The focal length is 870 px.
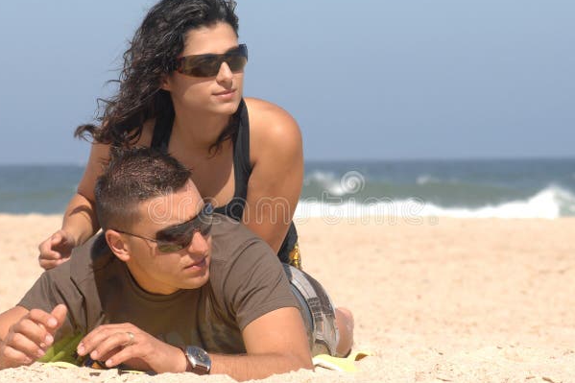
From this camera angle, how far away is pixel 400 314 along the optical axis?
6731 mm

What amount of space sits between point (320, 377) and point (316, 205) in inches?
769

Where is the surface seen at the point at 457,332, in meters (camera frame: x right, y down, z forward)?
(1.15, 0.95, 5.88)

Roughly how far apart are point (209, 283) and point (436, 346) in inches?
81.6

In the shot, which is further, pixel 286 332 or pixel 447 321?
pixel 447 321

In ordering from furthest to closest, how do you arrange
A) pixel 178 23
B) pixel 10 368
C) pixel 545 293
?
pixel 545 293 → pixel 178 23 → pixel 10 368

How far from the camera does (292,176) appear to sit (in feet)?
13.1

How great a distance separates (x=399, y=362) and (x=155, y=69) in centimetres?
167

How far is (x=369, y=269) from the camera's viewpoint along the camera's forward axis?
8.97m

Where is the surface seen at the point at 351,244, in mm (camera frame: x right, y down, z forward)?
(809, 664, 10952)

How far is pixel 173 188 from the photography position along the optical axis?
3.20 m

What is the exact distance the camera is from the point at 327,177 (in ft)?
122

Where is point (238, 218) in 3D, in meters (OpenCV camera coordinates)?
(-0.22, 0.12, 3.94)

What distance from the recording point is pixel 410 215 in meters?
19.2

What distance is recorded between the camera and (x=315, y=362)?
357cm

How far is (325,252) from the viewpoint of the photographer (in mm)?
10274

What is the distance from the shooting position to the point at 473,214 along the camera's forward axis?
23779 mm

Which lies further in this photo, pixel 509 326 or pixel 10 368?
pixel 509 326

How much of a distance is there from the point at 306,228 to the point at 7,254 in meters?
4.77

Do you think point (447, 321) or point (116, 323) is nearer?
point (116, 323)

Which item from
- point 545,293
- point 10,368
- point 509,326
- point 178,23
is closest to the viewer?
point 10,368

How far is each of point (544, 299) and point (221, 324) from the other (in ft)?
15.5

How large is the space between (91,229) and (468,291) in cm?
462
